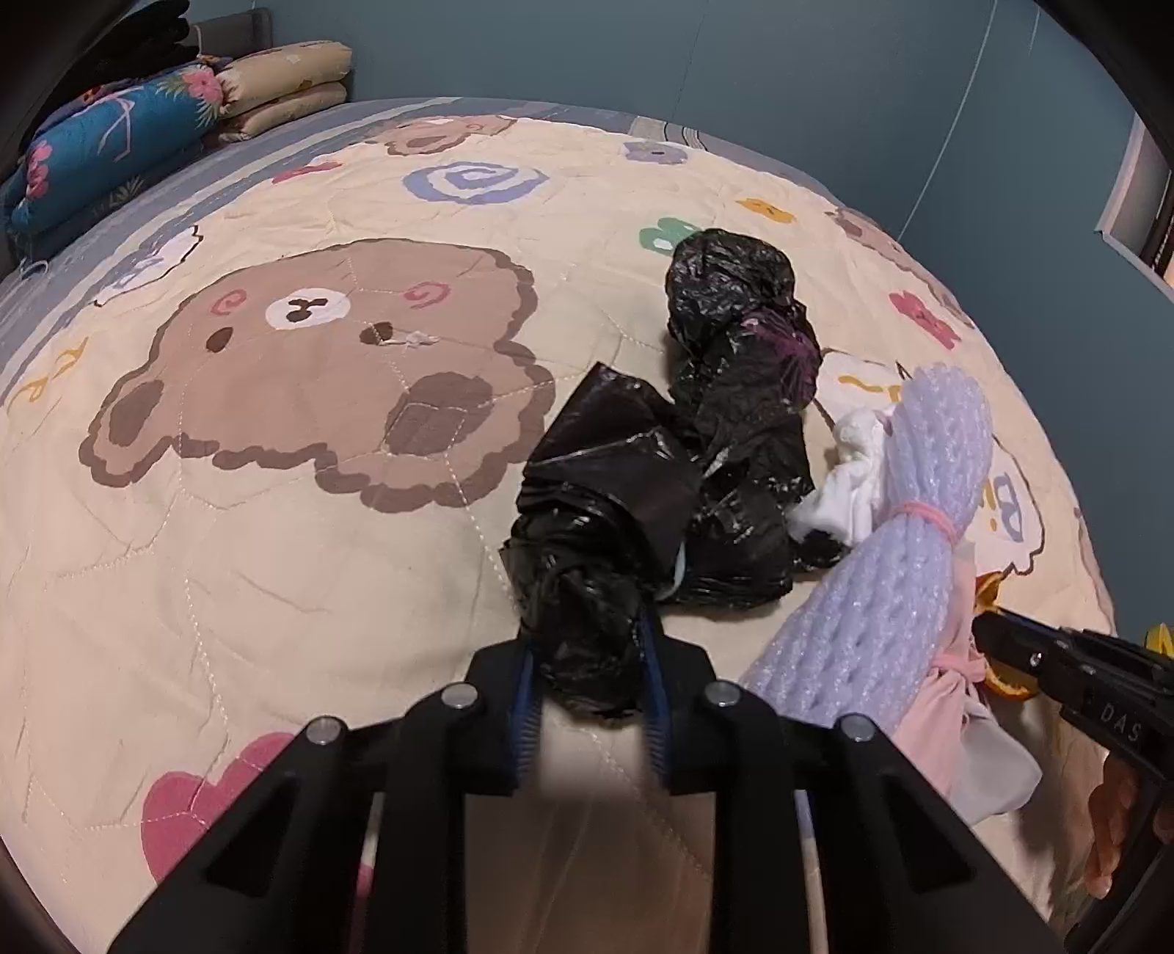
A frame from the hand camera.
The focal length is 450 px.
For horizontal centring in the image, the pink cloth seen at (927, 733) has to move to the left.
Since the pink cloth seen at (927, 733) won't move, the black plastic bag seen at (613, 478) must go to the right in the image to meet it.
